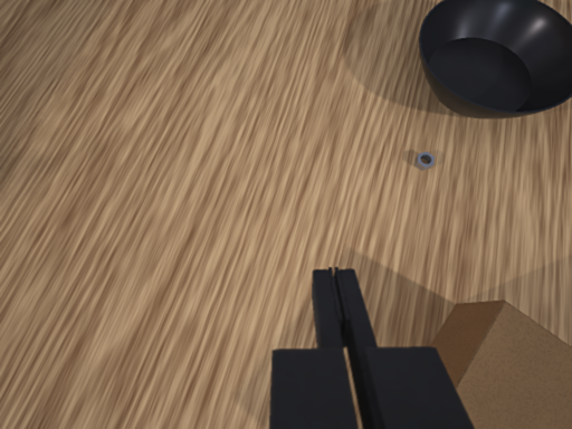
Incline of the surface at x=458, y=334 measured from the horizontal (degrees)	90°
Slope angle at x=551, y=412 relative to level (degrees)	0°
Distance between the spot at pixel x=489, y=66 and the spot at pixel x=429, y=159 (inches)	4.4 in
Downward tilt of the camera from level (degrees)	71°
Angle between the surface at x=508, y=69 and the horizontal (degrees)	0°
